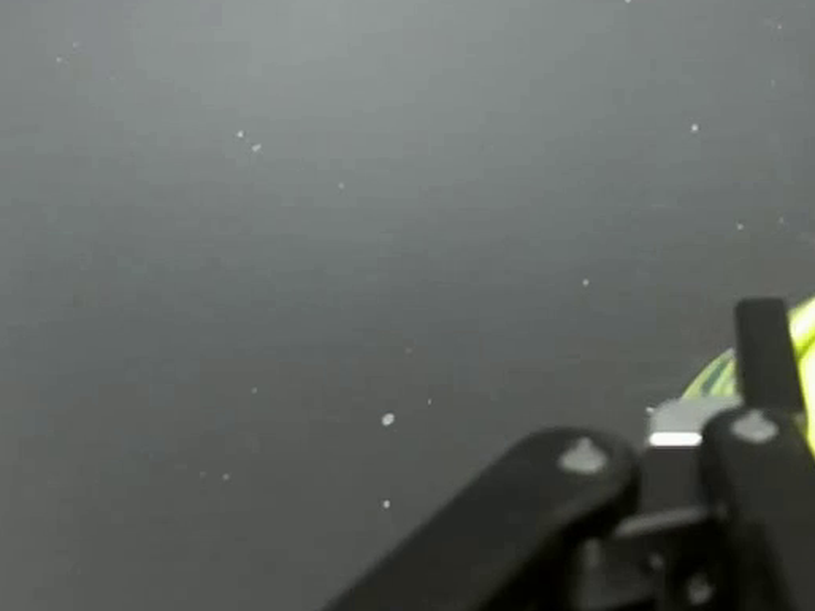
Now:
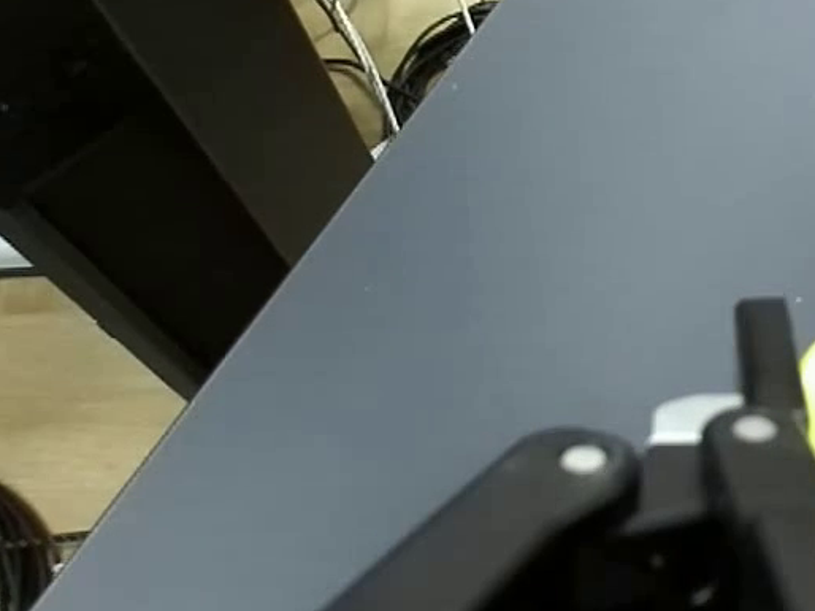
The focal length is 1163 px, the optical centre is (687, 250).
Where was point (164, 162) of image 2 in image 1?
out of view
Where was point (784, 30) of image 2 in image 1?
out of view
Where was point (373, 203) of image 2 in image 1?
out of view
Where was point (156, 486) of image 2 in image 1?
out of view
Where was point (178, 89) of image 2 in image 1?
out of view
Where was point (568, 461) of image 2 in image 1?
on the gripper
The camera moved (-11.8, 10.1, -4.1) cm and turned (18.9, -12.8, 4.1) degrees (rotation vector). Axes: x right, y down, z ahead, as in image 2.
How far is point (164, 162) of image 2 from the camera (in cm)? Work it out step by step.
Same point in image 1: out of view, so can't triangulate
Estimated depth ≈ 75.9 cm
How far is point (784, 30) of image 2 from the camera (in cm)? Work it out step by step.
Same point in image 1: out of view, so can't triangulate
Estimated depth ≈ 34.4 cm
